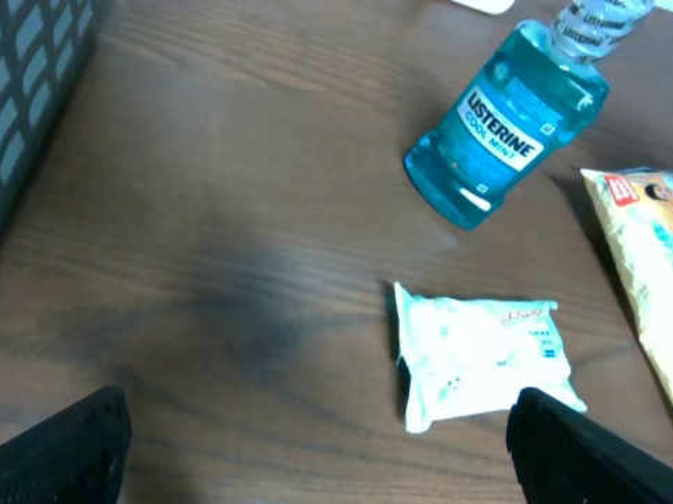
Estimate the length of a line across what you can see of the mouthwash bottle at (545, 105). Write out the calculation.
Physical size ≈ 6.5 cm
Opposite edges: (490, 59), (578, 133)
Size in pixels = √((578 − 490)² + (133 − 59)²) = 115 px
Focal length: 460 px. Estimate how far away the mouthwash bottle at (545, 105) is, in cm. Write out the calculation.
Depth = focal length × physical size ÷ size in pixels = 460 × 6.5 ÷ 115 = 26.0 cm
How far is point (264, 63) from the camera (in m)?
0.368
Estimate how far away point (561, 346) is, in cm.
29.1
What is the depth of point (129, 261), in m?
0.263
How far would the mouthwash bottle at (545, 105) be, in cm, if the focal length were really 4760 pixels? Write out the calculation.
Depth = focal length × physical size ÷ size in pixels = 4760 × 6.5 ÷ 115 = 269.0 cm
